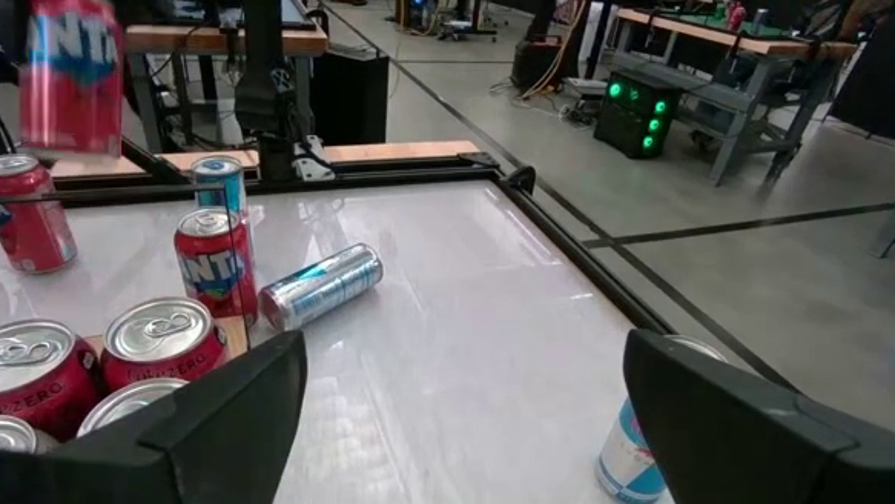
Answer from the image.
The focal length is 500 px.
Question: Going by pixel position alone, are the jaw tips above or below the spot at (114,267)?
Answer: below

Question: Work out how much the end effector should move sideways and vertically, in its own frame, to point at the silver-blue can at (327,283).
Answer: 4.2 inches left; 5.3 inches down

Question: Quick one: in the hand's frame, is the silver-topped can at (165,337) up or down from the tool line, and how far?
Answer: 2.8 inches down

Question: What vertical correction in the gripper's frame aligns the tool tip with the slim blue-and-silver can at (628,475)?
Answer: 8.5 inches down

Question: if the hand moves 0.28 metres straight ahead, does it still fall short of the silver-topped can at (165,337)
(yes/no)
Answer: no

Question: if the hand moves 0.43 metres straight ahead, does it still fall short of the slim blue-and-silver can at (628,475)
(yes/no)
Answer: no

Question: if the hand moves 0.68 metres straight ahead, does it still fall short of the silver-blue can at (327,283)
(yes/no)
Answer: no

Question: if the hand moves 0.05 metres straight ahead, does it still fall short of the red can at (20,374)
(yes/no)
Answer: yes

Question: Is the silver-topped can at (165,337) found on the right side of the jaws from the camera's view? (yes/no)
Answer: no

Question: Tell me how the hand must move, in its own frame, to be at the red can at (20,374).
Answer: 8.1 inches left; 2.9 inches down; 4.4 inches forward

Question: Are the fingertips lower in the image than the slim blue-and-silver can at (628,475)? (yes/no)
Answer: no

